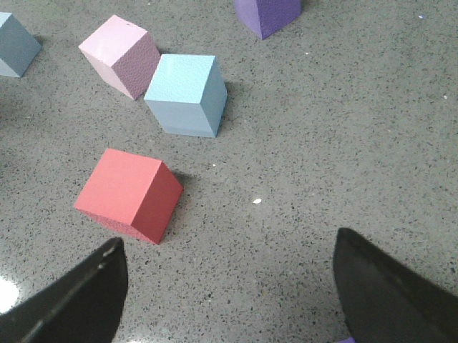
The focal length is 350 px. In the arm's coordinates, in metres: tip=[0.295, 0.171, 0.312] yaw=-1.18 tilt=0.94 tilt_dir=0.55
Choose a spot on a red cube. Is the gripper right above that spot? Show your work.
Red cube: pixel (129, 194)
Where the gripper would land: (291, 332)
Gap right in the image ≈ -0.118 m
Gap up in the image ≈ 0.104 m
Image right, in the arm's axes = (cos(yaw), sin(yaw)) = (cos(-1.18), sin(-1.18)) = (0.381, -0.925)
Image up, in the arm's axes = (-sin(yaw), cos(yaw)) = (0.925, 0.381)
Move = gap right * image right + gap up * image up = -0.118 * (0.381, -0.925) + 0.104 * (0.925, 0.381) = (0.051, 0.149) m
Target = tip + move = (0.295, 0.171) + (0.051, 0.149) = (0.346, 0.320) m
Distance to move = sqrt(0.051^2 + 0.149^2) = 0.157 m
Lined up (within 0.02 m)? 0.157 >= 0.02, so no
